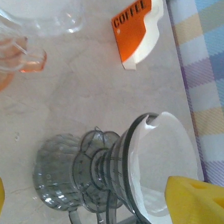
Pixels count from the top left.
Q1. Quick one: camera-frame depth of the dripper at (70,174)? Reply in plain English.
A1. The dripper at (70,174) is at a depth of 21.4cm.

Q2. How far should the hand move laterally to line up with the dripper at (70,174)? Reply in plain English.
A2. Measured left/right from the fingertips, the dripper at (70,174) sits 1.3cm to the left.

